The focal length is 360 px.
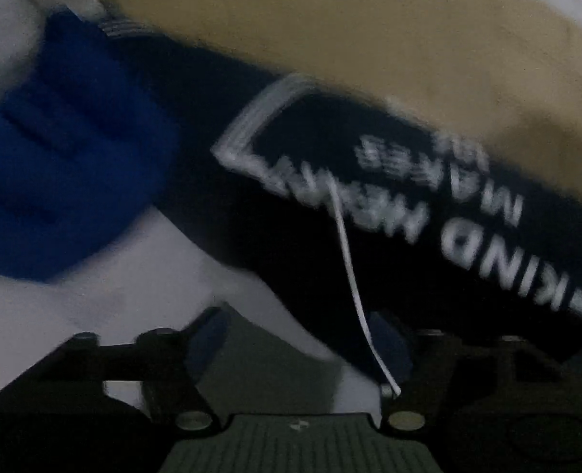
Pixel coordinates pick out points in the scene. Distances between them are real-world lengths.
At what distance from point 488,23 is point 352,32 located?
0.714 ft

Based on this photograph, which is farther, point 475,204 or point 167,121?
point 167,121

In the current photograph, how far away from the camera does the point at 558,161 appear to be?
439 millimetres

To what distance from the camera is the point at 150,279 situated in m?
0.262

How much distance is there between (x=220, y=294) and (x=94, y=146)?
20.6cm

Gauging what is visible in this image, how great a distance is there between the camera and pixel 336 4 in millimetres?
491

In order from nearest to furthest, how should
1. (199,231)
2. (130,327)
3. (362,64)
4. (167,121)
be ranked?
1. (130,327)
2. (199,231)
3. (167,121)
4. (362,64)

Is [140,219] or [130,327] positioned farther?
[140,219]

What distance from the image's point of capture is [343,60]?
52.6 cm

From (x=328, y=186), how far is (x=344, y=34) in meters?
0.338

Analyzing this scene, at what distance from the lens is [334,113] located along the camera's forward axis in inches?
14.75

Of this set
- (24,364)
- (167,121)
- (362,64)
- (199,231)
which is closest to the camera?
(24,364)

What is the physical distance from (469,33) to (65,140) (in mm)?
547

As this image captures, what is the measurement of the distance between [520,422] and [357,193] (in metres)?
0.271

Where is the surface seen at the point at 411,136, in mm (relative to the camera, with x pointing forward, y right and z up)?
(347, 123, 102)

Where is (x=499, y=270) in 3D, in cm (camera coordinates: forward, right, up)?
(25.1, 16.4, -2.8)

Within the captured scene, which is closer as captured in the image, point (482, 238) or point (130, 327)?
point (130, 327)

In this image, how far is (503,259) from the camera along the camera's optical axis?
253 millimetres

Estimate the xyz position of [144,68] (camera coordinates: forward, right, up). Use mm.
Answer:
(410, -193, 218)

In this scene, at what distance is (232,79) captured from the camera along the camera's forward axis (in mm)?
422

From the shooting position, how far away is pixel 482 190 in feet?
0.949

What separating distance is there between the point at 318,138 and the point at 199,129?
136 mm

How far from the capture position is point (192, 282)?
0.900 feet
